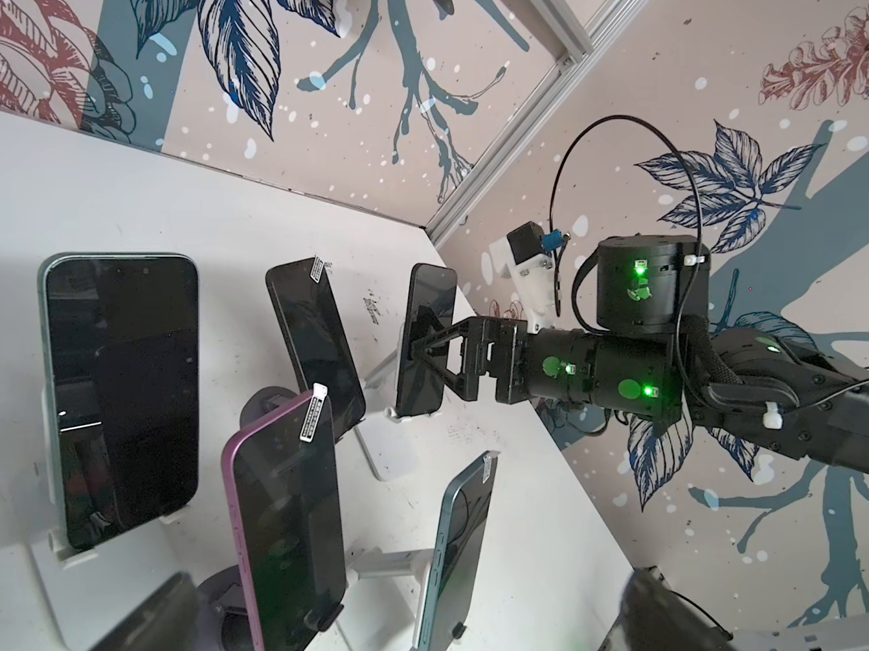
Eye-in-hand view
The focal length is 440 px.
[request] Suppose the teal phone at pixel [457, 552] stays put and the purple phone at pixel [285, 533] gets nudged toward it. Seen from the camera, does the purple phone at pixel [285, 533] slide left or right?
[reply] right
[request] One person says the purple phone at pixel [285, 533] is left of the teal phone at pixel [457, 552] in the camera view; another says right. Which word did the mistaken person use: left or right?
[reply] right
